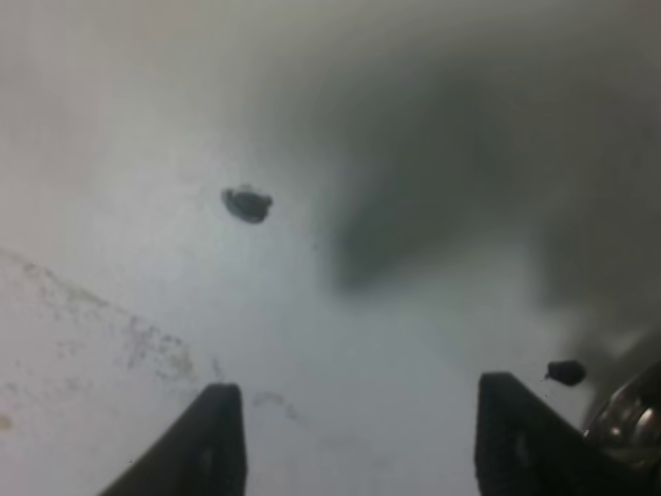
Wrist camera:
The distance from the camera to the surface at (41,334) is 17.2 cm.
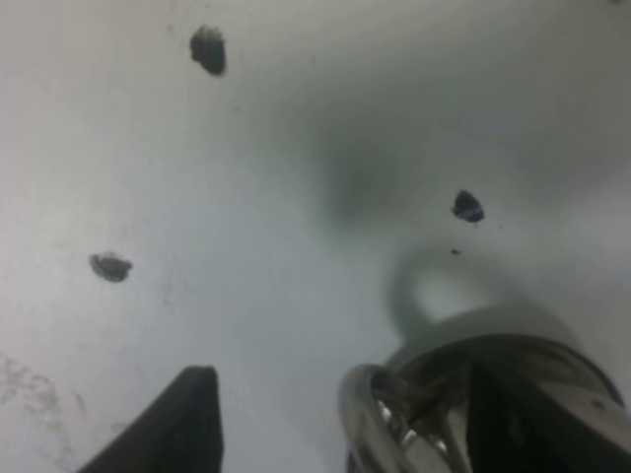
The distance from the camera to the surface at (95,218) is 17.7 cm.
